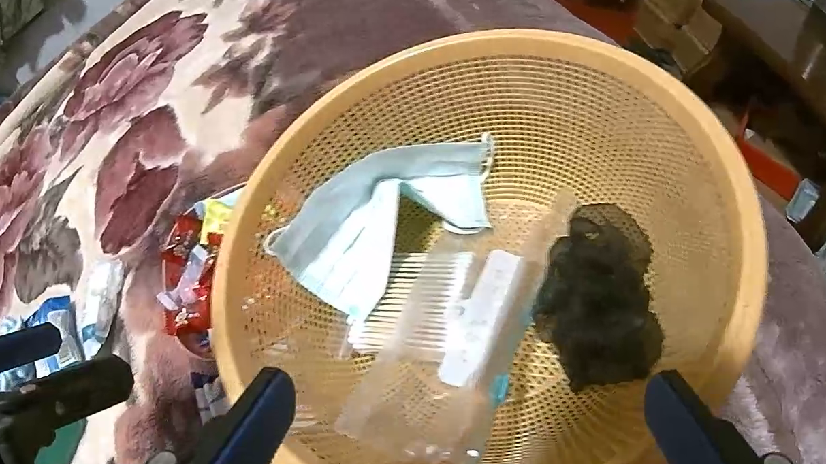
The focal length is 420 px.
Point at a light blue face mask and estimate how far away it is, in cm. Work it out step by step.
Location: (335, 247)
Edges: (299, 283), (492, 141)
Size in the image = sqrt((492 - 299)^2 + (283 - 141)^2) = 240 px
Physical size ≈ 16.1 cm
Distance = focal length * physical size / size in the image = 420 * 16.1 / 240 = 28.2 cm
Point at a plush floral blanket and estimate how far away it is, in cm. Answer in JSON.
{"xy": [161, 111], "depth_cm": 44.3}
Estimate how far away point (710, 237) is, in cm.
17.1
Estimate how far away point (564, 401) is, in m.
0.22
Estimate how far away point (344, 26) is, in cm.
44.0
